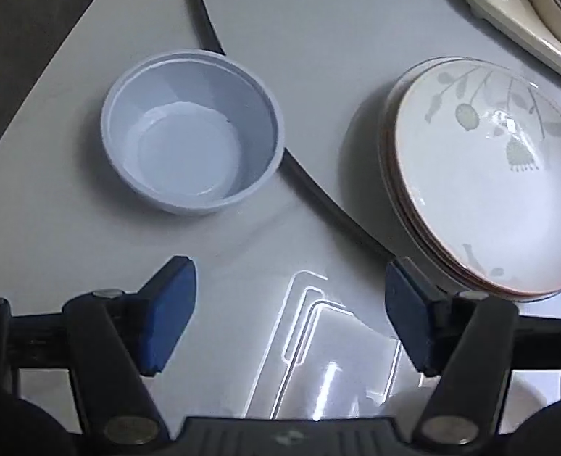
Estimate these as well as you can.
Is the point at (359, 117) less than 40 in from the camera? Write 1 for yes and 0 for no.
1
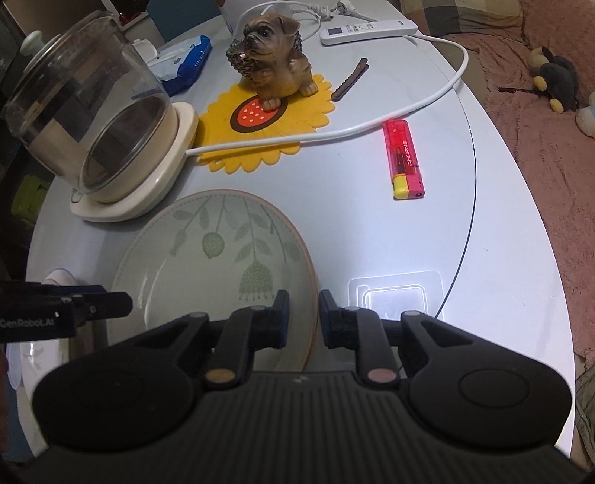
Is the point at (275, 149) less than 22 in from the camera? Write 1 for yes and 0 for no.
1
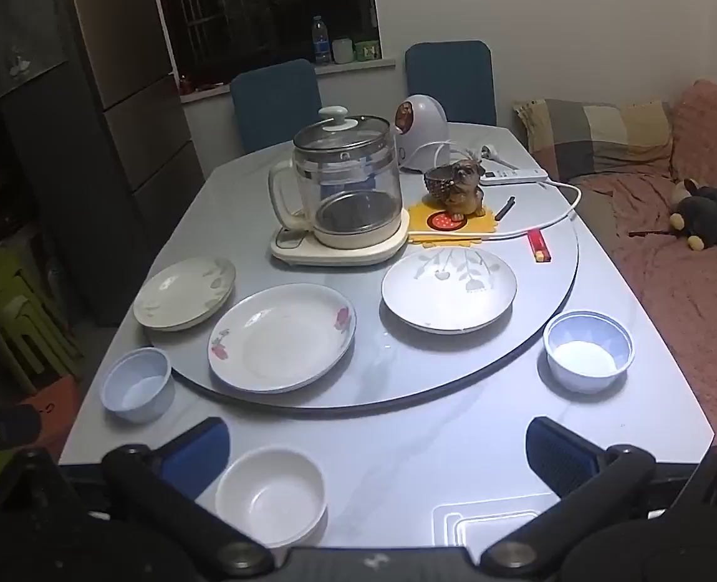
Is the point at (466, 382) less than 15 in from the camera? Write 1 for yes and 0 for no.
0
